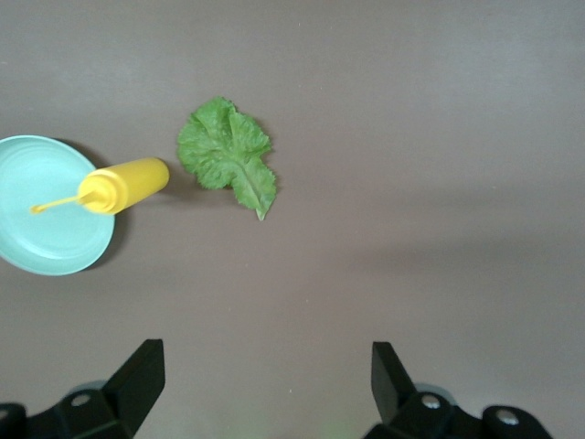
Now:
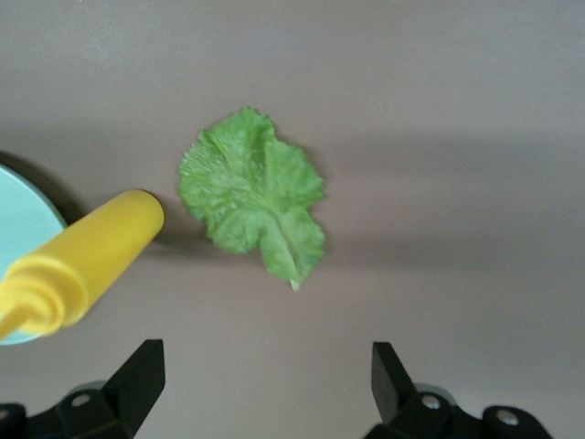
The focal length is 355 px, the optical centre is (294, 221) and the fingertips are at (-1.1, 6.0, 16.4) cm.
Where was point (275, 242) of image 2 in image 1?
[242, 182]
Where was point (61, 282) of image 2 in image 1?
[116, 183]
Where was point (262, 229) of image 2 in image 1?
[233, 173]
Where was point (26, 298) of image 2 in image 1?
[96, 187]
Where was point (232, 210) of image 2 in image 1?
[213, 164]
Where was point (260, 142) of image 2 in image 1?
[227, 117]
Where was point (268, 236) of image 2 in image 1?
[237, 178]
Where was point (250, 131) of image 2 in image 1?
[220, 110]
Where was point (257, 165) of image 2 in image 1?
[226, 133]
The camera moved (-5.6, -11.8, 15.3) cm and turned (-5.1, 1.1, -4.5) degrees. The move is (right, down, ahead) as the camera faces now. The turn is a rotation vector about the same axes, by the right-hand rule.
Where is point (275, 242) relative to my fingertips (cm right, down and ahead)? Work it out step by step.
In image 1: (242, 182)
Lens distortion: small
With the camera's turn undone = (242, 182) rotated by (5.1, -1.1, 4.5) degrees = (239, 145)
Parallax in y = 145 - 242 = -97 px
Pixels from centre = 145 - 221 = -76 px
Depth = (focal length * move down - pixels from centre * move ahead) / parallax = (355 * (-11.8) - (-76) * 15.3) / (-97) = (-4189 - (-1162.8)) / (-97) = -3026.2 / (-97) = 31.2 cm
Right of the camera = (x - centre x) * depth / focal length = (275 - 294) * 31.2 / 355 = -1.7 cm
Down from the camera = (y - centre y) * depth / focal length = (242 - 221) * 31.2 / 355 = 1.8 cm
Offset = (right, down, depth) - fingertips = (-1.7, 1.8, 31.2) - (-1.1, 6.0, 16.4) = (-0.6, -4.2, 14.8) cm
Between the fingers? no
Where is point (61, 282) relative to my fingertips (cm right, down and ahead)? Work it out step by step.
In image 1: (116, 183)
Lens distortion: small
With the camera's turn undone = (116, 183) rotated by (5.1, -1.1, 4.5) degrees = (109, 136)
Parallax in y = 136 - 282 = -146 px
Pixels from centre = 136 - 221 = -85 px
Depth = (focal length * move down - pixels from centre * move ahead) / parallax = (355 * (-11.8) - (-85) * 15.3) / (-146) = (-4189 - (-1300.5)) / (-146) = -2888.5 / (-146) = 19.8 cm
Right of the camera ~ -13.2 cm
Down from the camera ~ 3.4 cm
Offset = (right, down, depth) - fingertips = (-13.2, 3.4, 19.8) - (-1.1, 6.0, 16.4) = (-12.1, -2.6, 3.4) cm
Between the fingers? no
